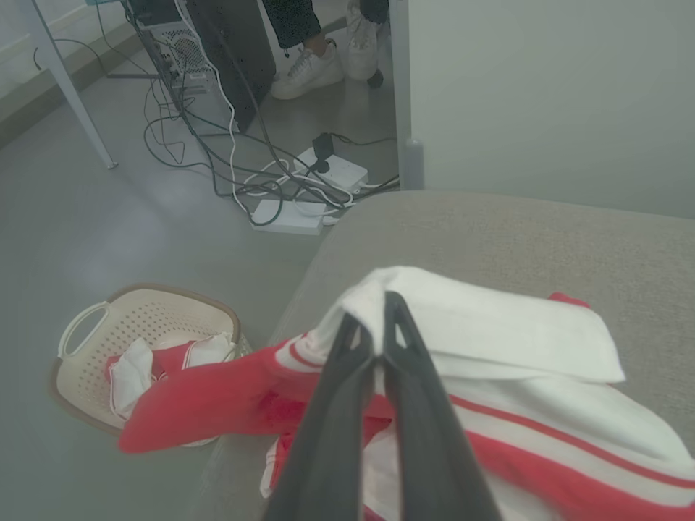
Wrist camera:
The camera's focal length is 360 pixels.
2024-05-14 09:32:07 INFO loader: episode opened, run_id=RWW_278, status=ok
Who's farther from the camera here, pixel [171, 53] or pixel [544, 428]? pixel [171, 53]
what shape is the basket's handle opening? It's a rounded, elongated oval loop.
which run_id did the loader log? The run_id is RWW_278.
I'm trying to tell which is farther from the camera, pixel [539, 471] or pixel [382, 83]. pixel [382, 83]
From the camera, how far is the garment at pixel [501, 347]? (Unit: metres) 0.117
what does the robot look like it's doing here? It seems to be picking up clothes, probably to move them into or out of the basket.
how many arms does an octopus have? eight arms
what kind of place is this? indoors, looks like an office or lab
